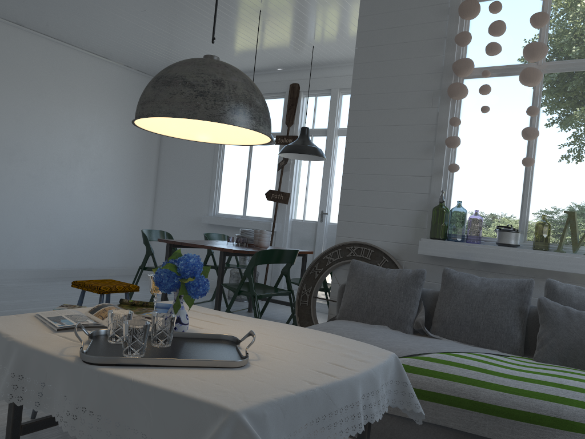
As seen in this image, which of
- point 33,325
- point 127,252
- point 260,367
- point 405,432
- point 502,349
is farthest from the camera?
point 127,252

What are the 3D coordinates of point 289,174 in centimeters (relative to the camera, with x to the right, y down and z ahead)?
(-4, -85, 794)

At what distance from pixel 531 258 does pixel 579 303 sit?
554 mm

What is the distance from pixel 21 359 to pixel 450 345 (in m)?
2.50

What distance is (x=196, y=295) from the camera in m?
2.12

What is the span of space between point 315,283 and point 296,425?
3.17 m

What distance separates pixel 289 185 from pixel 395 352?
5110 millimetres

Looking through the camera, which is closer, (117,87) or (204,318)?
(204,318)

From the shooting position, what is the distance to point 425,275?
3790 millimetres

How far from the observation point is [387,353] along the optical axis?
2238 millimetres

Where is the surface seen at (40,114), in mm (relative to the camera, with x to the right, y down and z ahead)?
(-3810, -1722, 7651)

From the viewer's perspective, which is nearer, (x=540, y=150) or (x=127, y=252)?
(x=540, y=150)

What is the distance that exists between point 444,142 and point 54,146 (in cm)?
619

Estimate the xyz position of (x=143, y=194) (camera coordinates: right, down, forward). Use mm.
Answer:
(-2765, -632, 9410)

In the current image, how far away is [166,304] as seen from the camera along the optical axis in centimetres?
263

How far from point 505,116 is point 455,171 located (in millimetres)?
593

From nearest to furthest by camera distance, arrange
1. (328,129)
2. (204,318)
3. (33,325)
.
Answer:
(33,325) < (204,318) < (328,129)

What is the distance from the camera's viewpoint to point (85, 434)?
1611 millimetres

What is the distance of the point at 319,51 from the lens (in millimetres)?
7084

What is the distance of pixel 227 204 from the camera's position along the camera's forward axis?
8.71 meters

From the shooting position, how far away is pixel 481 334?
344cm

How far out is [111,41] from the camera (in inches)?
298

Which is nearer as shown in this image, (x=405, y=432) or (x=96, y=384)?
(x=96, y=384)
